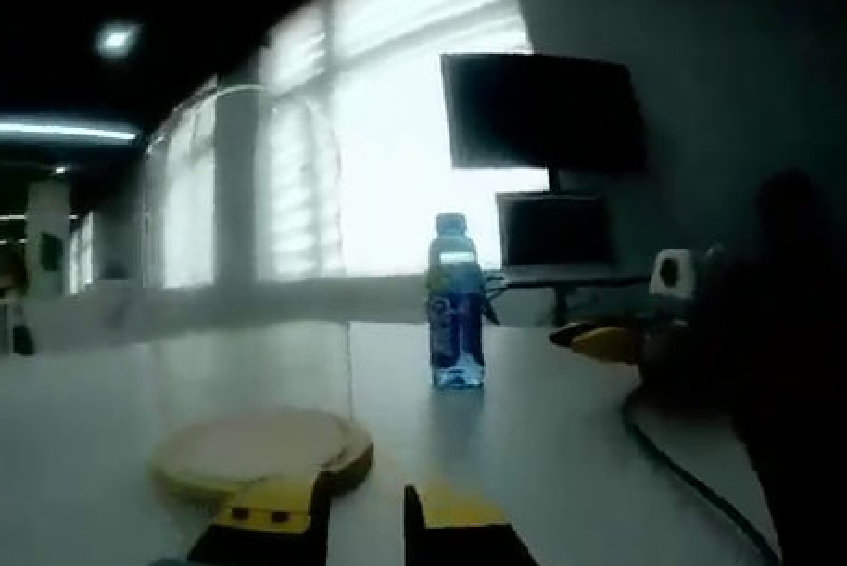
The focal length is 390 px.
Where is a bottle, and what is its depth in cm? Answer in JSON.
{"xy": [453, 266], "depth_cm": 45.3}
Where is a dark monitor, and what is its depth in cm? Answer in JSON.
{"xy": [523, 110], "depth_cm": 100.8}
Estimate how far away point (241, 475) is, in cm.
22.9
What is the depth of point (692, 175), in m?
0.942
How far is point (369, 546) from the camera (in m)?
0.179
